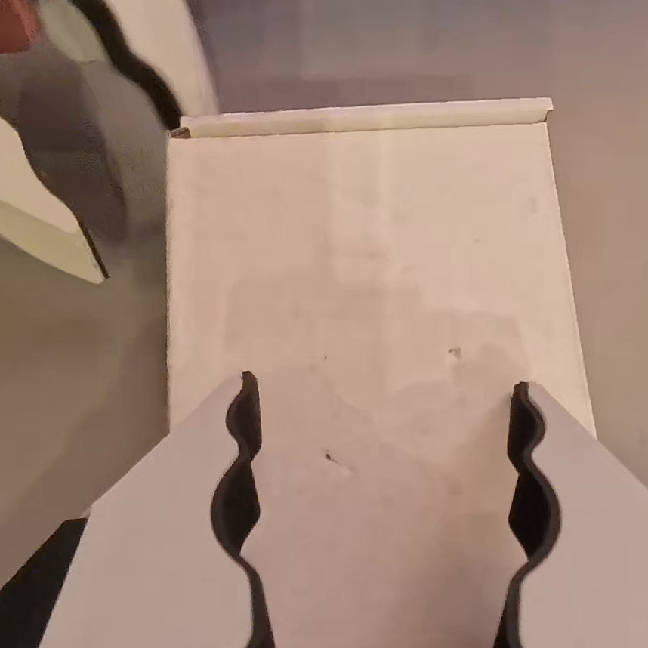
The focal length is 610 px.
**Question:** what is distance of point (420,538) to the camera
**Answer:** 134 millimeters

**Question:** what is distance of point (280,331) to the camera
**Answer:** 160 millimeters

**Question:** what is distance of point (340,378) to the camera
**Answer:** 154 millimeters

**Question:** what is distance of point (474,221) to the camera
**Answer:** 170 millimeters

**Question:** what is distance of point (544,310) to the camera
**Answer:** 157 millimeters

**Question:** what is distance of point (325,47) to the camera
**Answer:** 270 millimeters

